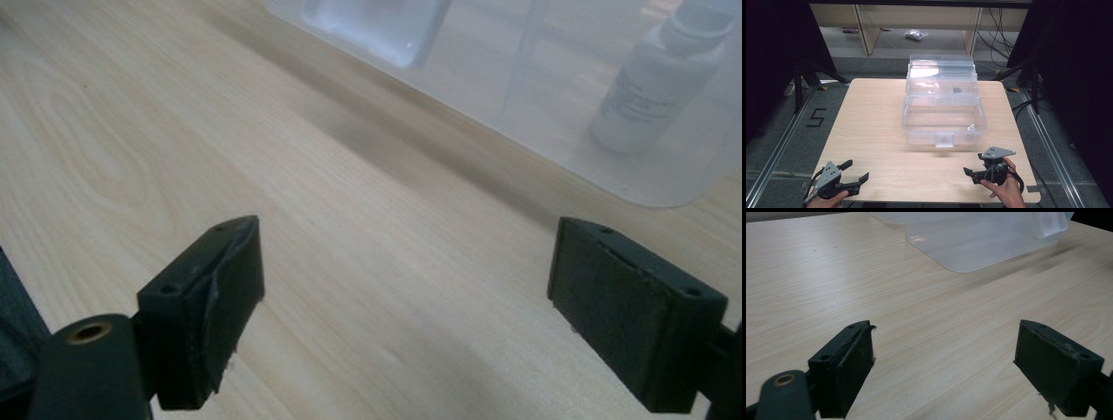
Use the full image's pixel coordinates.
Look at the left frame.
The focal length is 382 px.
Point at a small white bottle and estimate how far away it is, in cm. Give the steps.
Pixel: (651, 83)
Edges: (636, 44), (692, 95)
Size in pixels = √((692 - 636)² + (95 - 44)²) = 76 px
Actual size ≈ 3.0 cm
Depth = focal length · actual size / size in pixels = 382 · 3.0 / 76 = 15.1 cm
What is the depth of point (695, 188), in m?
0.175
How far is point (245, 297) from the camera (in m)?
0.086
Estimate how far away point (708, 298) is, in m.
0.063
